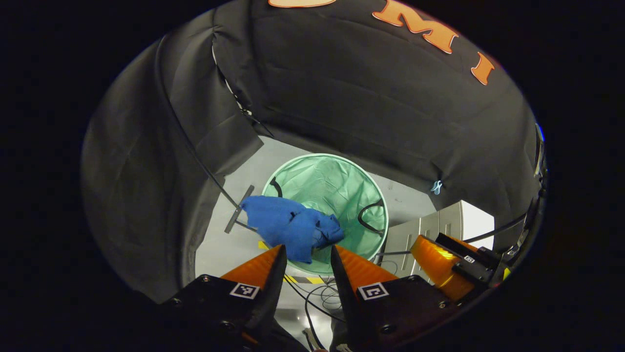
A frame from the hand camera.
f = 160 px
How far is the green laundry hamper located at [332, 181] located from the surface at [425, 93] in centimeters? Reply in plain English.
The segment joining the green laundry hamper located at [332, 181] and the surface at [425, 93] has a length of 62.8cm.

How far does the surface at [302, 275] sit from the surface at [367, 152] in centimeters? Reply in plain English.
The estimated distance from the surface at [302, 275] to the surface at [367, 152] is 86.7cm.

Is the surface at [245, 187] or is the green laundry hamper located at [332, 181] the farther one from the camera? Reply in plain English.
Out of the surface at [245, 187] and the green laundry hamper located at [332, 181], the one further from the camera is the surface at [245, 187].

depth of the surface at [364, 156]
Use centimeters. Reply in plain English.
The distance between the camera and the surface at [364, 156] comes out to 97.3cm.

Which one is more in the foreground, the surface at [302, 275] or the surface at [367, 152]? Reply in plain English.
In this photo, of the surface at [302, 275] and the surface at [367, 152], the one closer to the camera is the surface at [302, 275].

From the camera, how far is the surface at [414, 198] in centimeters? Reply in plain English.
Looking through the camera, the surface at [414, 198] is about 100.3cm away.

